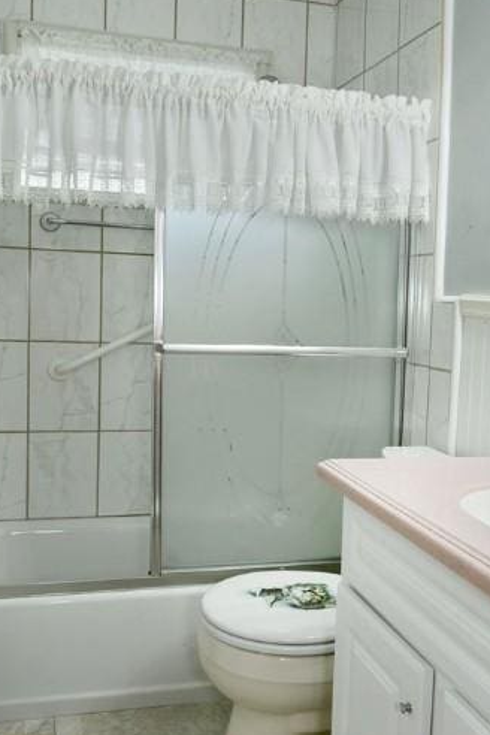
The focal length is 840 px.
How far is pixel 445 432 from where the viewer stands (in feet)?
7.72

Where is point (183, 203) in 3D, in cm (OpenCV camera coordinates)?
(-17, -44, 227)

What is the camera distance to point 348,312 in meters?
2.49

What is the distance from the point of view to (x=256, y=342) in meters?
2.39

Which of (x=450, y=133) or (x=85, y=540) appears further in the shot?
(x=85, y=540)

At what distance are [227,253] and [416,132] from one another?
0.65 metres

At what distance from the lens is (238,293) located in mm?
2363

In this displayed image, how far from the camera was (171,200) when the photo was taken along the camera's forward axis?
225 cm

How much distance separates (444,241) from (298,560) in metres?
1.03

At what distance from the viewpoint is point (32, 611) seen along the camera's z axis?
7.35 feet

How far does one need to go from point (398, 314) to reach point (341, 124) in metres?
0.57

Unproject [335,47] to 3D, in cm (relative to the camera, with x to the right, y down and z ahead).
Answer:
(34, -121, 328)

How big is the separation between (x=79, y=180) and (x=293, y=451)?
3.18 ft

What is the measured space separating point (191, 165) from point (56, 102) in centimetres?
38

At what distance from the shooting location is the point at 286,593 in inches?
78.6

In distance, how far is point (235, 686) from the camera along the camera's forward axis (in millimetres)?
1821

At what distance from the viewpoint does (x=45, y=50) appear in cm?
295

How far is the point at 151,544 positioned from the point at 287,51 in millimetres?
1940

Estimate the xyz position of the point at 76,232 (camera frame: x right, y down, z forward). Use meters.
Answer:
(-0.60, -0.48, 3.02)

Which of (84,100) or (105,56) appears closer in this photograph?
(84,100)

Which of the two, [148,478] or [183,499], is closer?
[183,499]
